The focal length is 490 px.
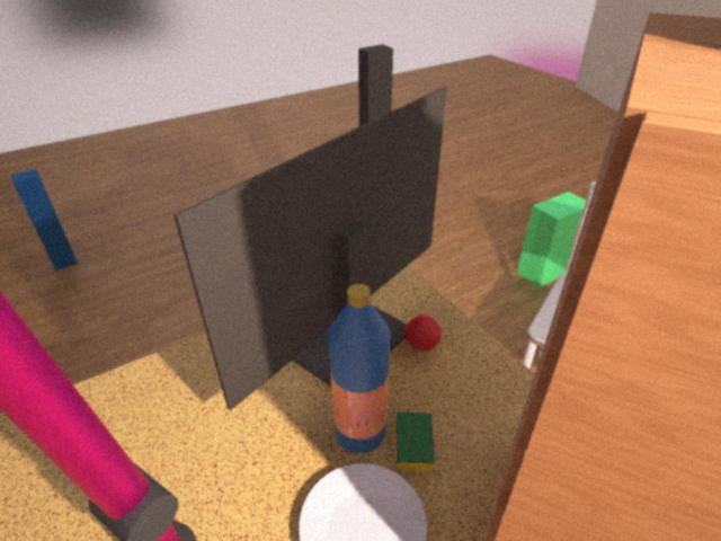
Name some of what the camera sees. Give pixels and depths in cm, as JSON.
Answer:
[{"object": "sponge", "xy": [415, 441], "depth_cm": 79.7}, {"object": "ball", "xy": [423, 333], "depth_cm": 94.1}, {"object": "bottle", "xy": [359, 373], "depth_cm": 68.8}, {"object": "monitor", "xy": [311, 244], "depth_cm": 77.7}]

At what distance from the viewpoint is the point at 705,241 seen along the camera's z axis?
25.0 centimetres

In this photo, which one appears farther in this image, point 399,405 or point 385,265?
point 385,265

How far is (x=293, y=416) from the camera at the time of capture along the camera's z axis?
2.844ft

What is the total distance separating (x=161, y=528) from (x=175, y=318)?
1.929m

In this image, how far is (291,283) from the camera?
0.776 metres

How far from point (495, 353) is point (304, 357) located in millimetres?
376

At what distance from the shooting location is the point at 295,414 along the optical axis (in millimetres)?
871

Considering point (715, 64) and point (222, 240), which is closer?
point (715, 64)

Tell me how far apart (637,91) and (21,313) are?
9.281 ft

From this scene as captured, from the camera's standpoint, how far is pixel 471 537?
2.311ft

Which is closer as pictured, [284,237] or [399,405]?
[284,237]

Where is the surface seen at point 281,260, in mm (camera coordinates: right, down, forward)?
(-118, -14, 735)

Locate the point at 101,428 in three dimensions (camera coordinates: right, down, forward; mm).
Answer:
(-250, 153, 477)

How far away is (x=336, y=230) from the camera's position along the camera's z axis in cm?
81.5

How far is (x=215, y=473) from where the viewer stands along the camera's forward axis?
0.783 metres

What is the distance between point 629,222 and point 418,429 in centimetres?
62.3

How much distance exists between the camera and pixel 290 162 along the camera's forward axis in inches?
26.36
